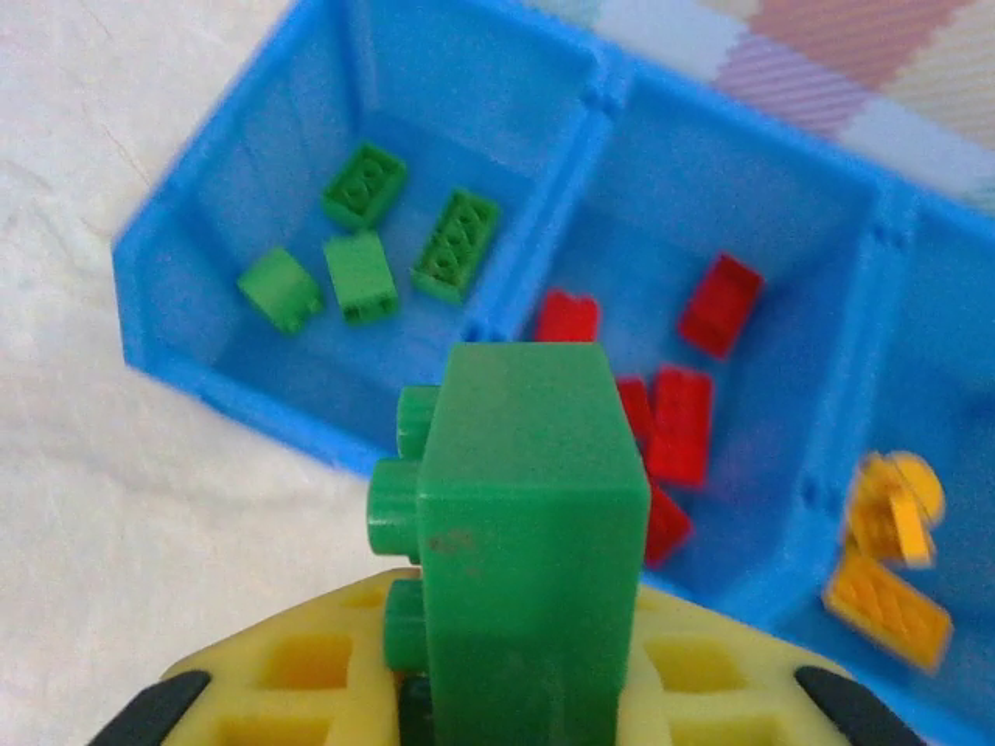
Prompt: One statement says the small green lego at (277, 286) is right of the image centre; another says it is left. Which should be rejected, the first or the second?
Response: the first

Prompt: Would the horizontal pixel coordinate of the centre be larger than that of the small green lego at (277, 286)?
Response: yes

Prompt: If the screen darkens row by row starting at the top, which of the small green lego at (277, 286) or the larger green brick at (520, 496) goes dark first?
Response: the small green lego

Prompt: Would the larger green brick at (520, 496) need a longer hook than the small green lego at (277, 286) to pull it in to the camera?
Response: no

